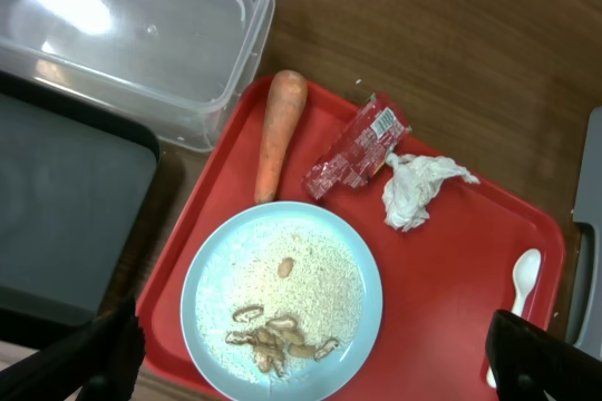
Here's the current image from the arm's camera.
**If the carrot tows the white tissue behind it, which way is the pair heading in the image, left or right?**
left

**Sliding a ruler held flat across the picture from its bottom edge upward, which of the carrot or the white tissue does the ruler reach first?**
the white tissue

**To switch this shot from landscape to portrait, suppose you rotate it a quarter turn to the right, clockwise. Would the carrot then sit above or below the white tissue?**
above

